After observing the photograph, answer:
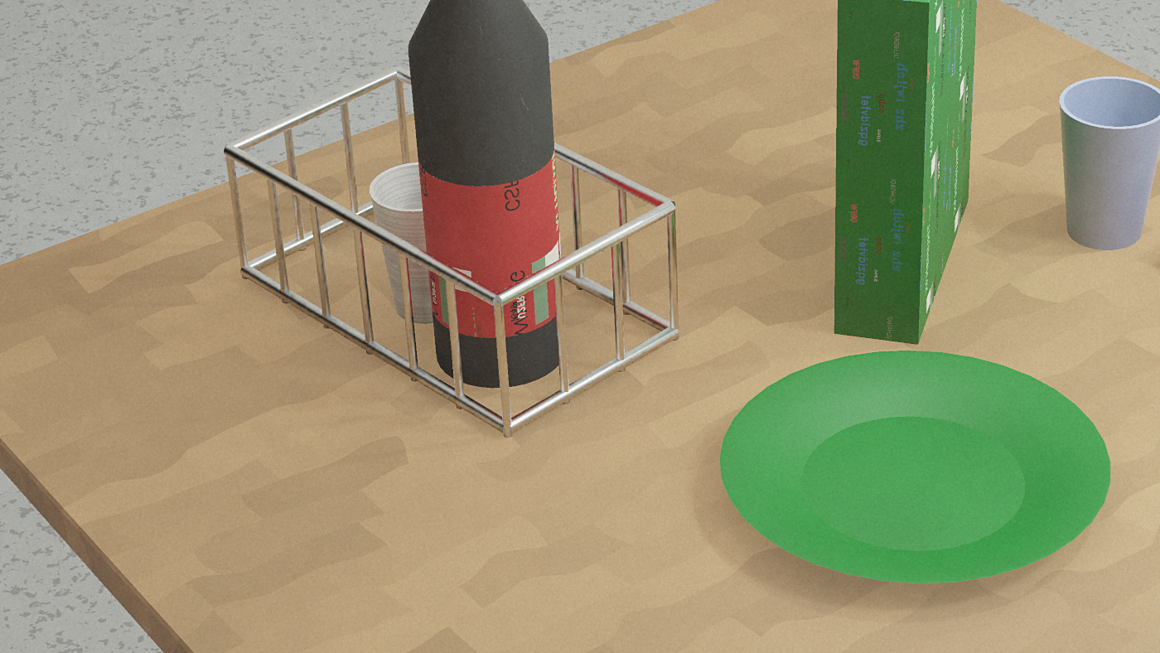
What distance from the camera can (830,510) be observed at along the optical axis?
158.7cm

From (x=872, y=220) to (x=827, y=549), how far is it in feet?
0.84

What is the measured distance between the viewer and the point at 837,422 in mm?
1659

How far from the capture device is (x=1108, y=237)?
181.8 cm

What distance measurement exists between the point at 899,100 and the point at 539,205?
0.778ft

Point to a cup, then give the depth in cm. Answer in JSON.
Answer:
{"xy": [1109, 158], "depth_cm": 177.5}

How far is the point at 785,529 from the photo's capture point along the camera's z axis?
1.55 meters

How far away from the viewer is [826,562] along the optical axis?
1521 mm

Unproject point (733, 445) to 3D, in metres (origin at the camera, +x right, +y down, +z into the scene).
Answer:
(0.096, 0.074, 1.621)

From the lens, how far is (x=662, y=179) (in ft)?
6.35

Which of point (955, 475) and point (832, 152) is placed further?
point (832, 152)

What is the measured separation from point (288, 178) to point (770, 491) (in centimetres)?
40.1

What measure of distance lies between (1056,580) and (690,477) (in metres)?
0.24

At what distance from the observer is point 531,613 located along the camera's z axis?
60.04 inches

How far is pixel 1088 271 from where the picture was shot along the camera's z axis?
1.80 metres

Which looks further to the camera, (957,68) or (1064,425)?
(957,68)

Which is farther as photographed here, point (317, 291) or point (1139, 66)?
point (1139, 66)

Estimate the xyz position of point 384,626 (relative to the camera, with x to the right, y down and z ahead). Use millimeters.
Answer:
(-115, 176, 1521)
